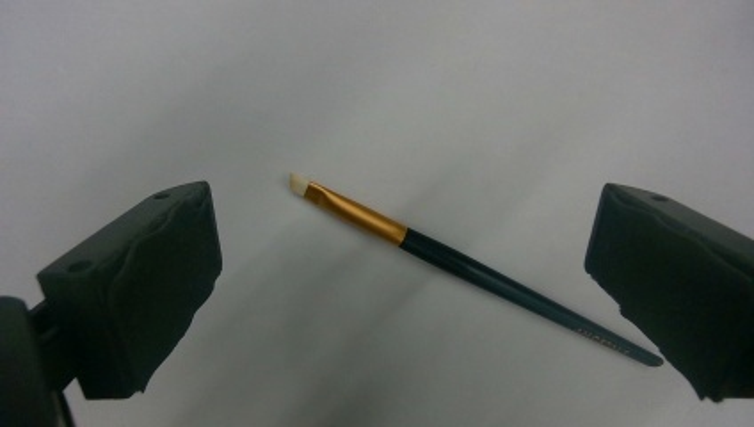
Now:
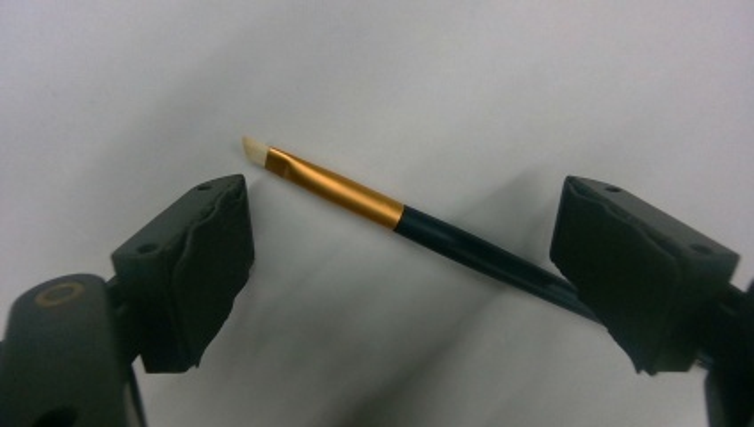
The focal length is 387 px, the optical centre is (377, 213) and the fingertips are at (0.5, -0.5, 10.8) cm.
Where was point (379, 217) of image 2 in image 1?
[387, 235]
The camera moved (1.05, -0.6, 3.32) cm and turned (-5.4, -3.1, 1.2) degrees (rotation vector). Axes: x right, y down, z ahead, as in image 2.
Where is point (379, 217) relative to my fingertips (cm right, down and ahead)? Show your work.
Same point in image 1: (387, 235)
Lens distortion: small
With the camera's turn undone = (387, 235) rotated by (5.4, 3.1, -1.2) degrees = (408, 198)
Parallax in x = 408 − 379 = 29 px
Pixels from centre = 408 − 377 = 31 px
Depth = (focal length × move right − pixels from centre × move ahead) / parallax = (387 × 1.05 − 31 × 3.32) / 29 = (406.35 − 102.92) / 29 = 303.43 / 29 = 10.5 cm
Right of the camera = (x − centre x) × depth / focal length = (379 − 377) × 10.5 / 387 = 0.1 cm
Down from the camera = (y − centre y) × depth / focal length = (217 − 213) × 10.5 / 387 = 0.1 cm
From the fingertips = (right, down, depth) − fingertips = (0.1, 0.1, 10.5) − (0.5, -0.5, 10.8) = (-0.4, 0.6, -0.3) cm
Between the fingers? yes
